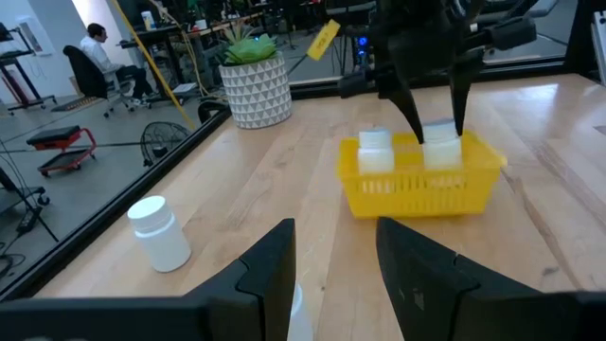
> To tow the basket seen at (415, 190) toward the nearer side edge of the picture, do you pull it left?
No
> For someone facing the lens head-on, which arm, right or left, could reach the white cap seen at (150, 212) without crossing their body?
Right
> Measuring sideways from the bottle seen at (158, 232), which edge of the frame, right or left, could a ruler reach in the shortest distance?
Left
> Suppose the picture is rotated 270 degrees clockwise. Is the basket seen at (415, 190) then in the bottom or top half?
Top
